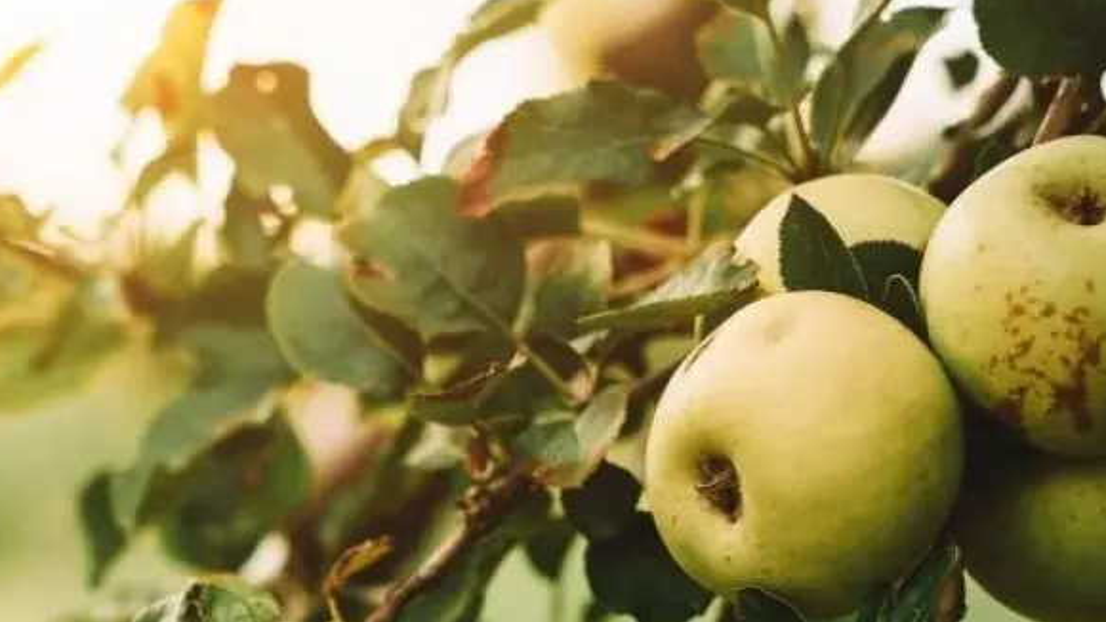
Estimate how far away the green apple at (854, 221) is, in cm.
56.5
